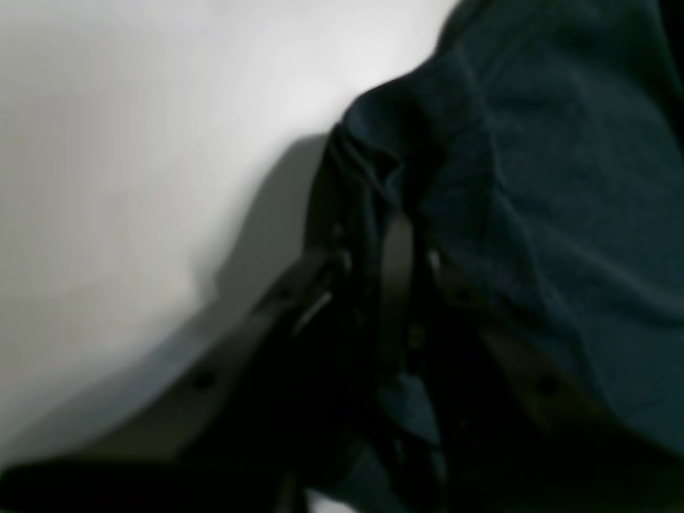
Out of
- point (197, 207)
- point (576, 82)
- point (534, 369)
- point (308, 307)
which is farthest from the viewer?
point (576, 82)

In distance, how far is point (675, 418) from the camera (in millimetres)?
161

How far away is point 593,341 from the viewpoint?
0.490 ft

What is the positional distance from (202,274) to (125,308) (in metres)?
0.02

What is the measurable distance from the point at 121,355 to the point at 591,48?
20.5 cm

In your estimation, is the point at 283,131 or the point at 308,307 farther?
the point at 283,131

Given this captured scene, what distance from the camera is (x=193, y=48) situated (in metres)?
0.11

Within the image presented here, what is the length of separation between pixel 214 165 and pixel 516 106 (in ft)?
0.37

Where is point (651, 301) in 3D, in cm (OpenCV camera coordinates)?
(13.8, 2.0, 16.1)

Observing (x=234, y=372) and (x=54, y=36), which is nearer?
(x=234, y=372)

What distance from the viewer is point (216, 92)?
0.371 ft

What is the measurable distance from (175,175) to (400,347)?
3.04 inches

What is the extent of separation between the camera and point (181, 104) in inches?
4.32

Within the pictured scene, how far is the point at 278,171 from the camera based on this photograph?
12.0 cm

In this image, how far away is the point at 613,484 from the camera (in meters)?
0.04

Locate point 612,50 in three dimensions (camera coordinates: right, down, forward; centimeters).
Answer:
(11.7, -8.9, 15.8)

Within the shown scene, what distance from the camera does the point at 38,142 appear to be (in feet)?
0.32

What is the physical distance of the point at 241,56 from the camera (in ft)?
0.38

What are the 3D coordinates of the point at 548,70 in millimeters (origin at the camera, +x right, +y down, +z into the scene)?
(82, -74, 148)

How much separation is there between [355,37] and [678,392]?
203 millimetres

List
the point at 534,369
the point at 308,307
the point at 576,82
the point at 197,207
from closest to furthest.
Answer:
the point at 534,369
the point at 308,307
the point at 197,207
the point at 576,82

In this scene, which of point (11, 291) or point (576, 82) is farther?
point (576, 82)
